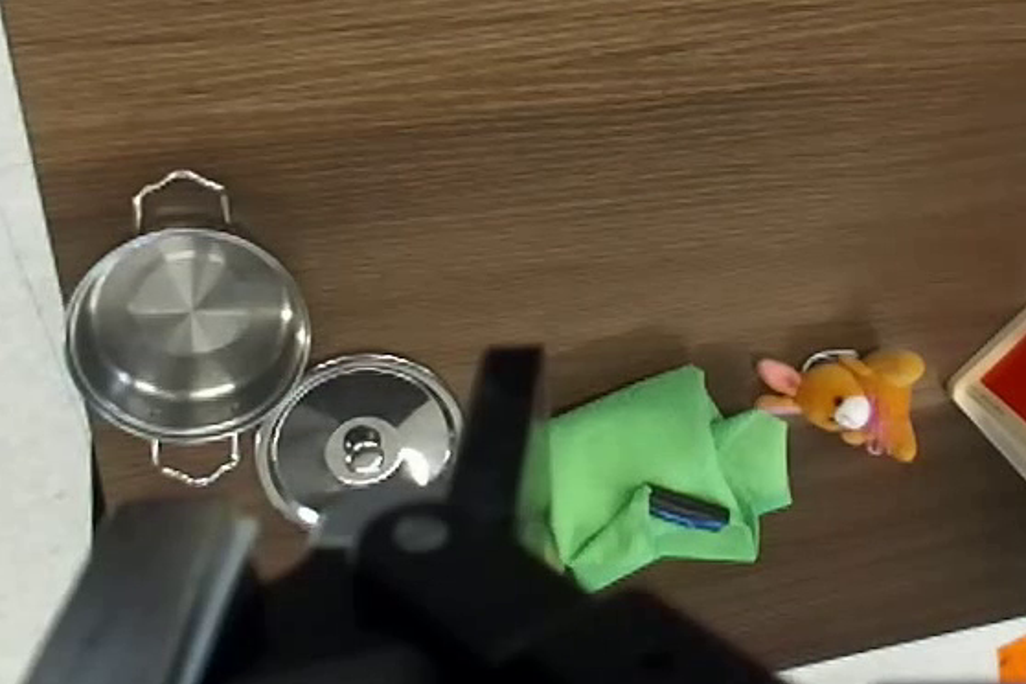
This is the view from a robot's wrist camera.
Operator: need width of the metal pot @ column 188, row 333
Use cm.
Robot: 9.9 cm
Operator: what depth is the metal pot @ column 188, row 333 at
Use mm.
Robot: 608 mm
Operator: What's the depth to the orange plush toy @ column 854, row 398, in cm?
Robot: 67.7 cm
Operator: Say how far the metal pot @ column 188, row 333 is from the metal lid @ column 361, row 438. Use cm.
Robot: 9.4 cm
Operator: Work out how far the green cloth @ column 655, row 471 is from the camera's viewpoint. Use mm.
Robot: 661 mm
